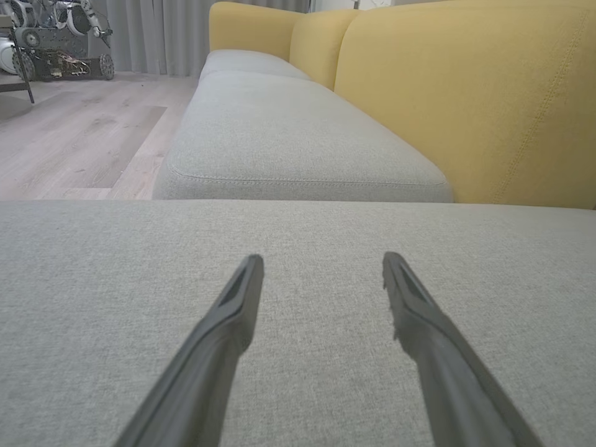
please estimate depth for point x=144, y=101 It's roughly 2182 millimetres from the lens.
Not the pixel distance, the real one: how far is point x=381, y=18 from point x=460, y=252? Looks like 1058 millimetres.
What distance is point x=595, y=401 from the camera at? Somewhere near 154 millimetres.
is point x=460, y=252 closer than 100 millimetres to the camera no
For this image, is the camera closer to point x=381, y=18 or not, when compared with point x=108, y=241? no
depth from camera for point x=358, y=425 Point x=358, y=425 sits about 140 millimetres away.
